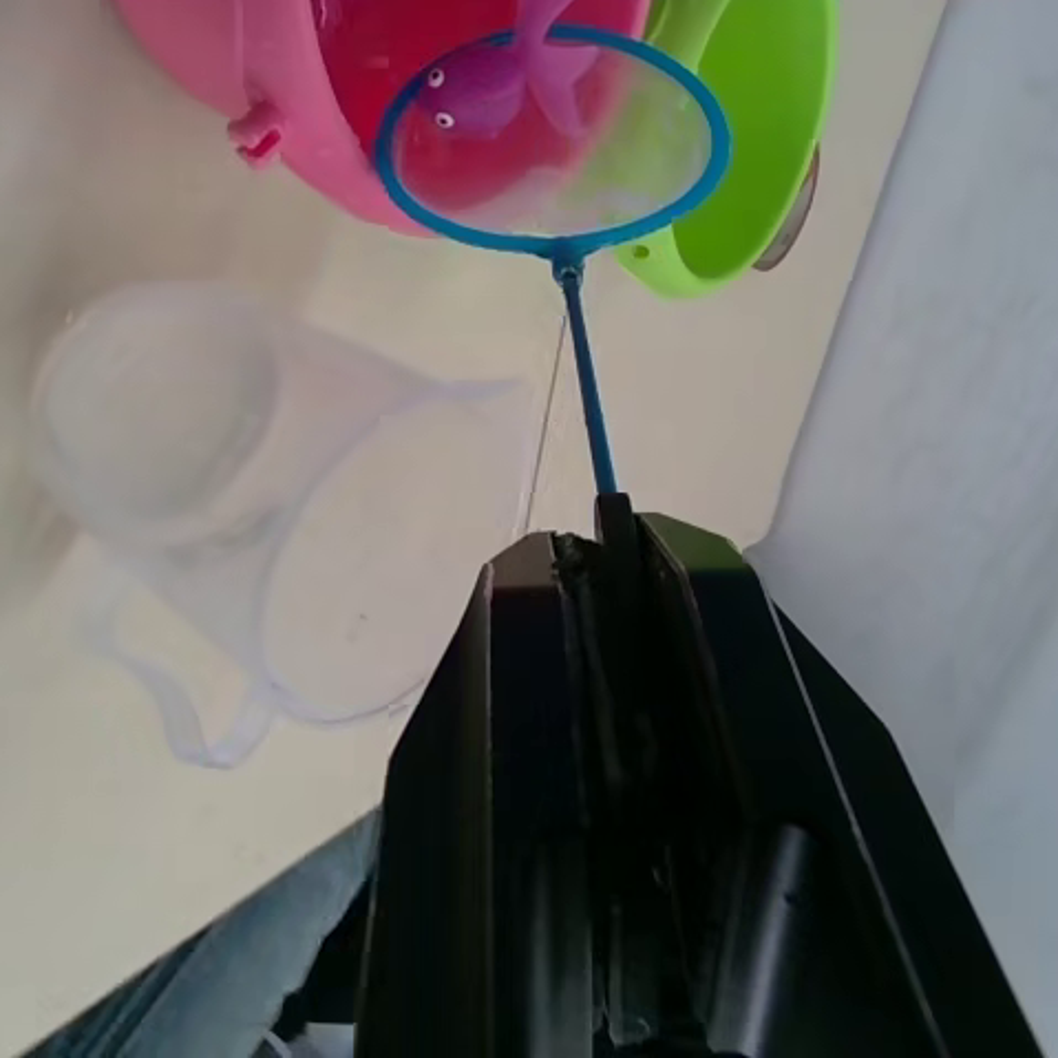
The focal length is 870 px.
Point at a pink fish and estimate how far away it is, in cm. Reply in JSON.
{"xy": [473, 91], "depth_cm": 16.9}
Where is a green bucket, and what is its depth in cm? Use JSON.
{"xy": [787, 54], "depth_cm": 28.0}
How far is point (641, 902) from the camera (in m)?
0.067
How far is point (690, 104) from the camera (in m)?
0.172
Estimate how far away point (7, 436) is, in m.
0.198
